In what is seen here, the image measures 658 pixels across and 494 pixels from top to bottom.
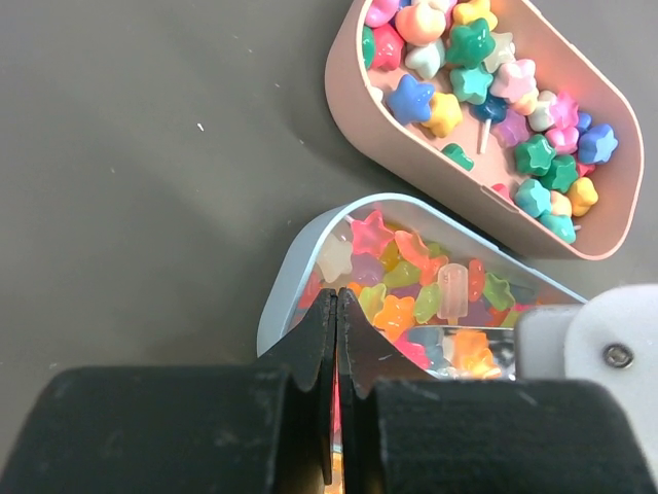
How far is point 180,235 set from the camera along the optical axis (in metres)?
0.17

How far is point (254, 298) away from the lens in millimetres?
178

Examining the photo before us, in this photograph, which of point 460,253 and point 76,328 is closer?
point 76,328

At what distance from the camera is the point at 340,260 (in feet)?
0.57

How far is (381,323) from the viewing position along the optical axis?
0.18m

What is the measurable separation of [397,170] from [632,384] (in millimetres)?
134

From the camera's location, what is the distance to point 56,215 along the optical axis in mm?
148

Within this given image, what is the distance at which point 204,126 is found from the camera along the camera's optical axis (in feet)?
0.56

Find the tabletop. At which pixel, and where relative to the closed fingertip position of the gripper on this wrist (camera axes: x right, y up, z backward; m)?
[155,154], offset (-0.074, 0.057, -0.014)

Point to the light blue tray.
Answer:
(283, 298)

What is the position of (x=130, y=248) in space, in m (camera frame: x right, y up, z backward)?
(-0.081, 0.000, -0.158)

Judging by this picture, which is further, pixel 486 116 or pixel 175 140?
pixel 486 116

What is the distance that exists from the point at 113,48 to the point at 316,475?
170 mm

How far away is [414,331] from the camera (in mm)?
186

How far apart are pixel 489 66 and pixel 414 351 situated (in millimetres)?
153

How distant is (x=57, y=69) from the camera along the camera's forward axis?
149 millimetres

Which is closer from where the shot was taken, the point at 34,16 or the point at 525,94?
the point at 34,16

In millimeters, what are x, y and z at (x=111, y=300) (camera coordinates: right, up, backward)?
(-86, -20, -154)

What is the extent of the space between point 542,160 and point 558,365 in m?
0.18
